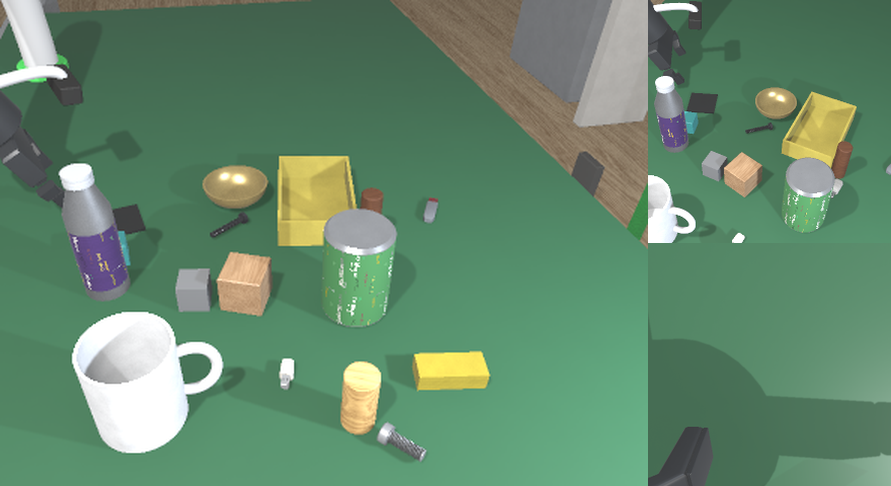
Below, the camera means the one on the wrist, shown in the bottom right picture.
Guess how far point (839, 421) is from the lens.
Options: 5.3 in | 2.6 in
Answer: 5.3 in
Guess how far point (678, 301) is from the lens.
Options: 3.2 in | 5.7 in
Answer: 5.7 in
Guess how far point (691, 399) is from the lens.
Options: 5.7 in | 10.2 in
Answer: 5.7 in
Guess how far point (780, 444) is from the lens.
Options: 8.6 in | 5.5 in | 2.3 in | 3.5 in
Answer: 5.5 in
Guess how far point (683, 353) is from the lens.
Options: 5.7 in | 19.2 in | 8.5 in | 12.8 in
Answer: 5.7 in
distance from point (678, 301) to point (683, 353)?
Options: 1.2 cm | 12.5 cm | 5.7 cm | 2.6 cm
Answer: 2.6 cm
